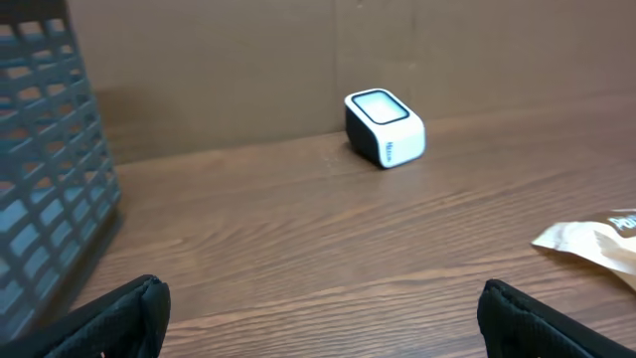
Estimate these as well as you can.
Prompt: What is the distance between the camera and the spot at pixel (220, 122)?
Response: approximately 59.5 centimeters

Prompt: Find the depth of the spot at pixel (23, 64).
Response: approximately 26.7 centimeters

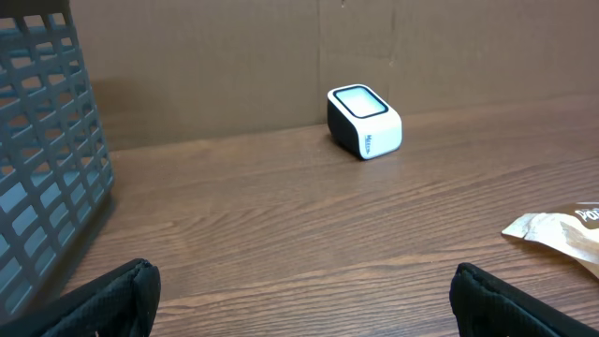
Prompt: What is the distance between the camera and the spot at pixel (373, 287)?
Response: approximately 28.5 centimeters

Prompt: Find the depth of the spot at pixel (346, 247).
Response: approximately 33.1 centimeters

